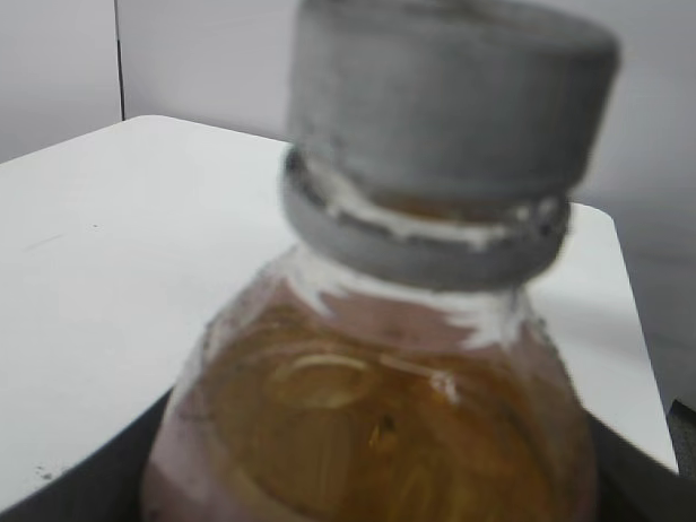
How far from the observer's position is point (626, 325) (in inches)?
16.26

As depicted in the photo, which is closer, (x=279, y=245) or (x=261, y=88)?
(x=279, y=245)

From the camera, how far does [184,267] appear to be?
41.3 cm

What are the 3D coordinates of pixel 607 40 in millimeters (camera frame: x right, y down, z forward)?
(251, -214, 536)

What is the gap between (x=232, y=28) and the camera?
648 mm

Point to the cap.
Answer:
(450, 107)

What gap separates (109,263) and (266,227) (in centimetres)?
13.1

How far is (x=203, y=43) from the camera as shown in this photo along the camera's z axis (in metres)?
0.668

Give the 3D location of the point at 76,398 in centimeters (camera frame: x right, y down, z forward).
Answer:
(-14.1, 7.1, 29.3)

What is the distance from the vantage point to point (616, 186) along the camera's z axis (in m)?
0.598

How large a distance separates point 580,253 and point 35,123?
0.627 metres

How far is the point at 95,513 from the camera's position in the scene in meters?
0.067

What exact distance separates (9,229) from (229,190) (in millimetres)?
188

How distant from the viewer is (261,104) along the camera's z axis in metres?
0.680

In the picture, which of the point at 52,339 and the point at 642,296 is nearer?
the point at 52,339

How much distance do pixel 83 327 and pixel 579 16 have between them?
1.672ft

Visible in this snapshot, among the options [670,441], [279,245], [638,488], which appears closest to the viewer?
[638,488]

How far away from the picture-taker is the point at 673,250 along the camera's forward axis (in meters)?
0.608
